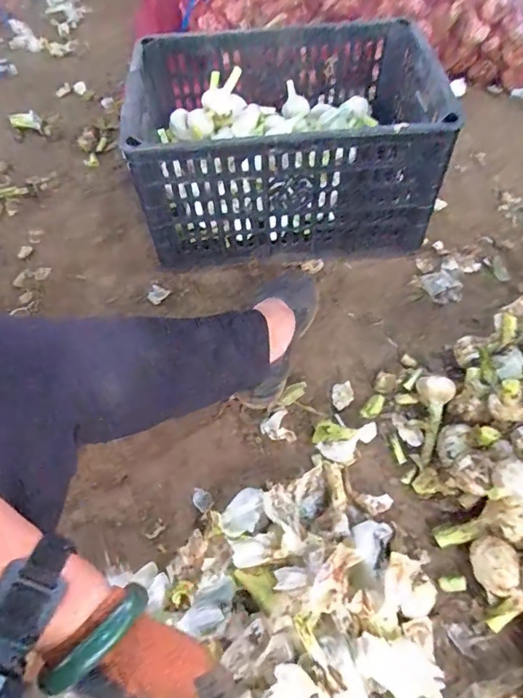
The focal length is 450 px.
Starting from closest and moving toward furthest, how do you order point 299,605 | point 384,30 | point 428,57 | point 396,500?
point 299,605 < point 396,500 < point 428,57 < point 384,30

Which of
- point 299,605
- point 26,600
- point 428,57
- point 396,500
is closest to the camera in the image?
point 26,600

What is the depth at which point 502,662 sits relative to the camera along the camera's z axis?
484 mm

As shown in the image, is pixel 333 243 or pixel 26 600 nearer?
pixel 26 600

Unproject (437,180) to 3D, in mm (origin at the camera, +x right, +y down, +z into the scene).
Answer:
(242, -232, 624)

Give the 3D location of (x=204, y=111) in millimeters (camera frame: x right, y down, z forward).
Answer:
(-91, -378, 723)

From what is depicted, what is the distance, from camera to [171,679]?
10.73 inches

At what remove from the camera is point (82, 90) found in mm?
994

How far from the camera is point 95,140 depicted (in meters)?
0.909

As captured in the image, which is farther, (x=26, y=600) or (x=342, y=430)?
(x=342, y=430)

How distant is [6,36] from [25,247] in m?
0.647

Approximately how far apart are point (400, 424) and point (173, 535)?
32.9cm

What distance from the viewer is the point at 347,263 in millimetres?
728

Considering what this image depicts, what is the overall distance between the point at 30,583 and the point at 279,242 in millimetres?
573

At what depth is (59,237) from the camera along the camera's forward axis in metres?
0.781

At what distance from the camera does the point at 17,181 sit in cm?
83.6

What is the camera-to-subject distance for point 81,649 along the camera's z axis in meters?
0.260

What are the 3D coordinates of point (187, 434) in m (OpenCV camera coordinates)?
(-0.102, 0.118, 0.625)

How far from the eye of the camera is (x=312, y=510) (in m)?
0.566

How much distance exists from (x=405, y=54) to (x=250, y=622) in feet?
2.726

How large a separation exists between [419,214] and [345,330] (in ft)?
0.666

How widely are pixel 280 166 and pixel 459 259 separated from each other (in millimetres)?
332
